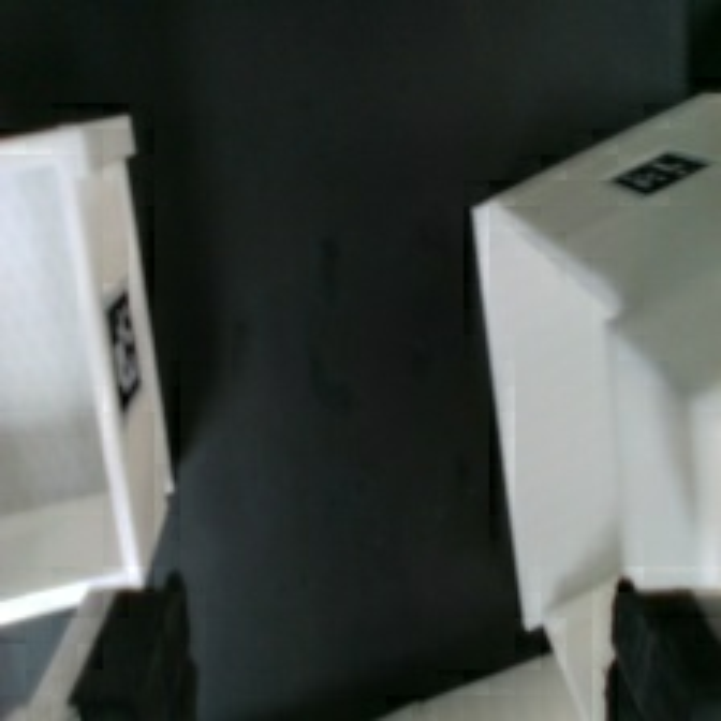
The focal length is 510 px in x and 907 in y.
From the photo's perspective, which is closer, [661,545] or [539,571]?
[661,545]

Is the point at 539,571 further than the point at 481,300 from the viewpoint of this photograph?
Yes

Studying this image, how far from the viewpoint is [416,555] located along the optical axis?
22.7cm

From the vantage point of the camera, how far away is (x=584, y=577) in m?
0.237

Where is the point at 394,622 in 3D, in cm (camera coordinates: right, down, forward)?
(1.3, 6.9, 23.2)

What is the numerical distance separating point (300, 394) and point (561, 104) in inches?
4.84

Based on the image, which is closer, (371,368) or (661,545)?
(661,545)

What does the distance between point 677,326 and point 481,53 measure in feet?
0.361

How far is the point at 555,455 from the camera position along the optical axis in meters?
0.225

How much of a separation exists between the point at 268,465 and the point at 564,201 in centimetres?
12.8

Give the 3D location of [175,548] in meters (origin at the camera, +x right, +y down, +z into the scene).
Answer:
(-0.080, 0.046, 0.215)

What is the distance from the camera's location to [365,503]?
8.69 inches

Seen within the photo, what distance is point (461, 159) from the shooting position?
0.201 m

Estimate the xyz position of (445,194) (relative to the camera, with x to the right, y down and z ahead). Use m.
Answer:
(0.032, -0.036, 0.202)

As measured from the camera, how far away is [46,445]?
201mm

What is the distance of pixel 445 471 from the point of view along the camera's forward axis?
0.222 metres

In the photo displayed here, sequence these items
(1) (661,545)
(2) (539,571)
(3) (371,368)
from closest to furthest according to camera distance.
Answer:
(1) (661,545)
(3) (371,368)
(2) (539,571)

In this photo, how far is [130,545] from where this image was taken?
166 mm

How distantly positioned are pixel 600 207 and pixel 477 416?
75mm

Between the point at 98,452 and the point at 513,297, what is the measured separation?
17.2 cm

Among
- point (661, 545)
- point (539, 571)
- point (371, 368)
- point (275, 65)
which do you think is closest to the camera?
point (661, 545)

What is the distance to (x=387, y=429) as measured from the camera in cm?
21.6

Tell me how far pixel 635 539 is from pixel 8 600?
191 millimetres
